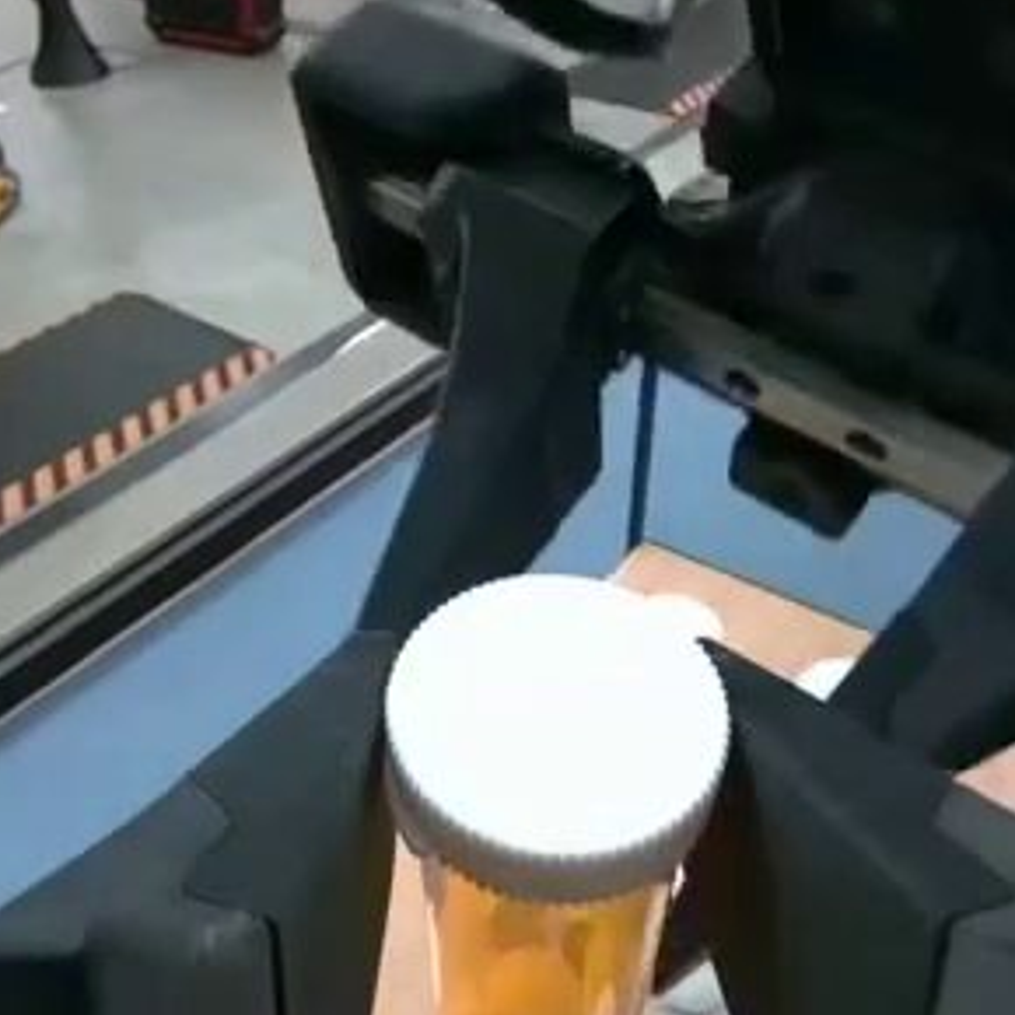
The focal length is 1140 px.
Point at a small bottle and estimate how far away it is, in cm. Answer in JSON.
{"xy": [554, 715], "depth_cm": 8.7}
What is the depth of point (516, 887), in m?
0.082
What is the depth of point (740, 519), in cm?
53.0
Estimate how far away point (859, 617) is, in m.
0.475
